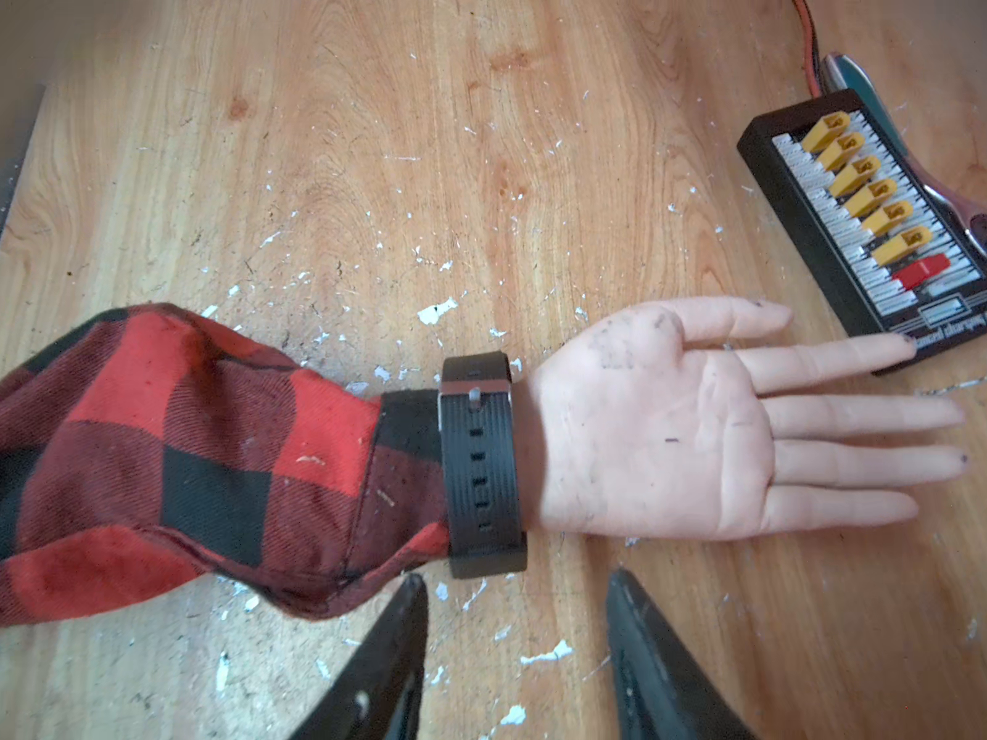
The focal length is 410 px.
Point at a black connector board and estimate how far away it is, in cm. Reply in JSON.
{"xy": [949, 309], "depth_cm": 19.9}
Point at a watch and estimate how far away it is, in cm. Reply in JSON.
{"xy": [488, 541], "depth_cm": 13.0}
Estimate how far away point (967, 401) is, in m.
0.205
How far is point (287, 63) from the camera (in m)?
0.260
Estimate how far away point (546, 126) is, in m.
0.249
